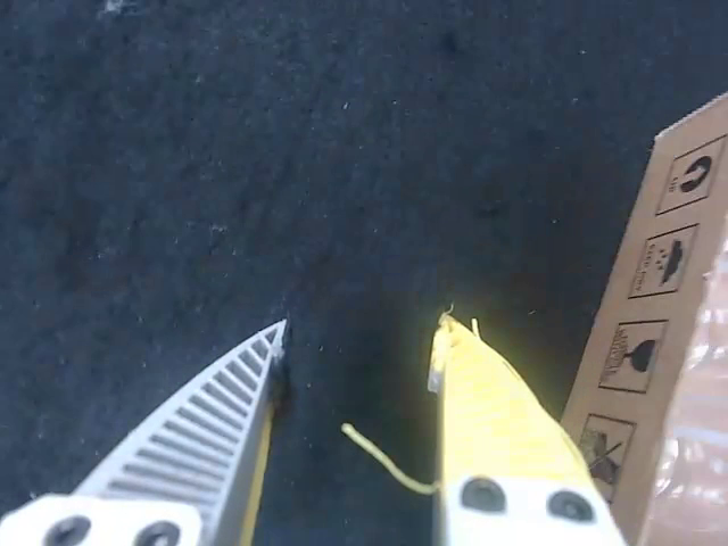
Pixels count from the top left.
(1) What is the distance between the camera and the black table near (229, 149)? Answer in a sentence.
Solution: Looking through the camera, the black table near (229, 149) is about 0.185 m away.
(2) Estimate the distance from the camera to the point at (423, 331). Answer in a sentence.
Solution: Judging by eye, the point at (423, 331) is 0.182 m from the camera.
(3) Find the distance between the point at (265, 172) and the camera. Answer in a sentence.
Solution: From the viewpoint of this photo, the point at (265, 172) is 0.185 m away.
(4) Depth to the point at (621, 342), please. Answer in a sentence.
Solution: From the lens, the point at (621, 342) is about 0.165 m away.
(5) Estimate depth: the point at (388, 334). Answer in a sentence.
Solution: The estimated depth of the point at (388, 334) from the camera is 0.180 m.
